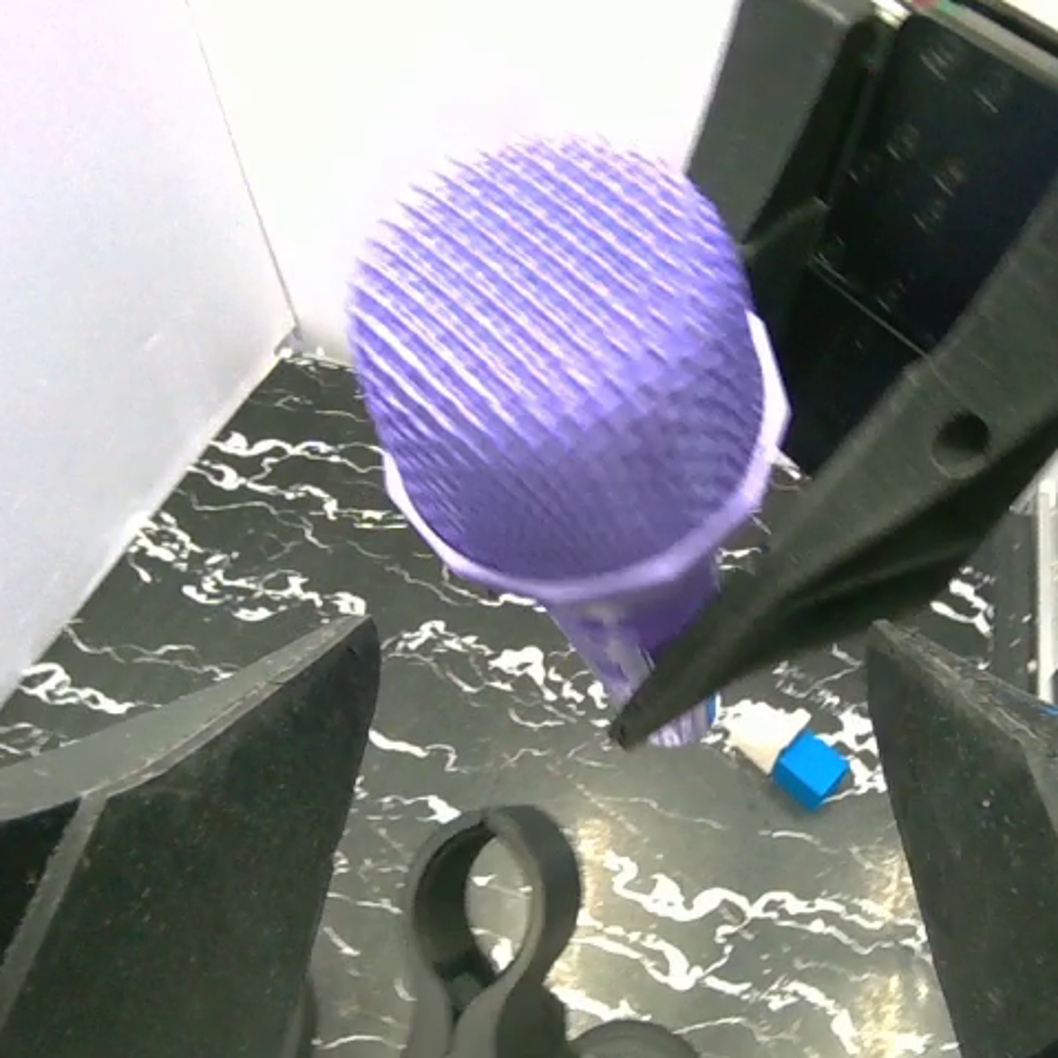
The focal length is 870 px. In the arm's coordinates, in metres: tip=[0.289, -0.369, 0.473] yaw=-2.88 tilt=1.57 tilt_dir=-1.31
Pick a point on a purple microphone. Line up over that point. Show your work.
Purple microphone: pixel (573, 394)
Spot straight below the gripper: (620, 640)
Offset right in the image ≈ -0.005 m
Offset up in the image ≈ -0.019 m (measured parallel to the ground, though from here the point appears above the landing spot)
Image right, in the arm's axes = (cos(yaw), sin(yaw)) = (cos(-2.88), sin(-2.88)) = (-0.966, -0.259)
Image up, in the arm's axes = (-sin(yaw), cos(yaw)) = (0.259, -0.966)
Move = offset right × image right + offset up × image up = -0.005 × (-0.966, -0.259) + (-0.019) × (0.259, -0.966) = (0.000, 0.020) m
New position = tip + move = (0.289, -0.369) + (0.000, 0.020) = (0.289, -0.349) m
Distance to move = √(0.000² + 0.020²) = 0.02000 m
Lined up before the move (within 0.02 m)? 0.02000 ≥ 0.02, so no
